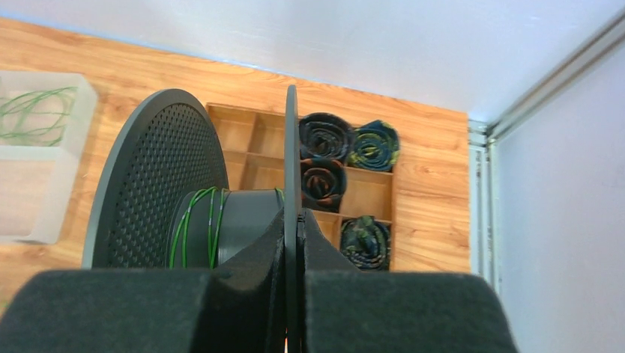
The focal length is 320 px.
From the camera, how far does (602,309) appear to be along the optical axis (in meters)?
0.401

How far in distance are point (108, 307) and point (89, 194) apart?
61.7 centimetres

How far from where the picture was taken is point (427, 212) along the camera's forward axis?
58.1 centimetres

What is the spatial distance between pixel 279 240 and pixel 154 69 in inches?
26.21

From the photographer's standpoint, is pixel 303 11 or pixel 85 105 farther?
pixel 85 105

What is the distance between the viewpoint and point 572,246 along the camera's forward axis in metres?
0.458

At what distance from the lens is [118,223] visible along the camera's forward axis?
0.113 m

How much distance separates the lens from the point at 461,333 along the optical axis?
3.0 cm

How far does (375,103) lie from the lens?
0.661m

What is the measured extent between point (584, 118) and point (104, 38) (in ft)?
2.894

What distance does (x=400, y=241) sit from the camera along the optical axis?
21.87 inches

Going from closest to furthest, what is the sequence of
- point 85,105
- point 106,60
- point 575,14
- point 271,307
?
point 271,307, point 575,14, point 85,105, point 106,60

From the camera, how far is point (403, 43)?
1.781 feet

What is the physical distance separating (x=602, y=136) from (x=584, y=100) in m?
0.072

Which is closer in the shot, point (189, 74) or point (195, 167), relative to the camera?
point (195, 167)

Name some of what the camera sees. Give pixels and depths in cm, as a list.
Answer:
- dark coiled bundles [324, 134]: 57.7 cm
- black spool [157, 168]: 13.9 cm

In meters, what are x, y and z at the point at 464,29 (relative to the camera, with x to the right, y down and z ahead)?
(0.236, -0.229, 0.496)

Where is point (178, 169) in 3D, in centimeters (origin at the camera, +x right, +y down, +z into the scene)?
(-6.5, -0.3, 15.6)
